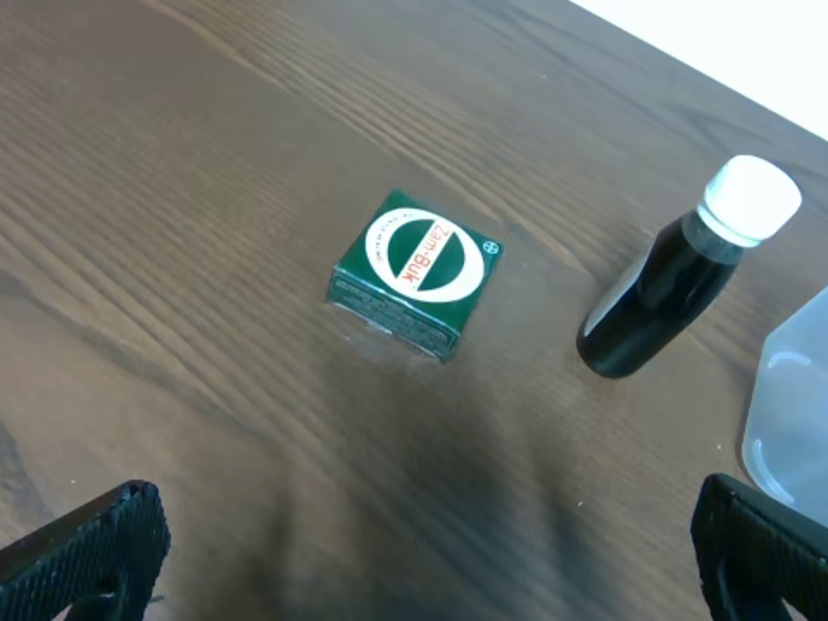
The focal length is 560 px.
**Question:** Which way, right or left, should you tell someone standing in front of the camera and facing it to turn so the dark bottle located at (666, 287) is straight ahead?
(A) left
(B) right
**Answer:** (A) left

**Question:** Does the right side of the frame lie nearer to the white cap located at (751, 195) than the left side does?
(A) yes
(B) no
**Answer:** (A) yes

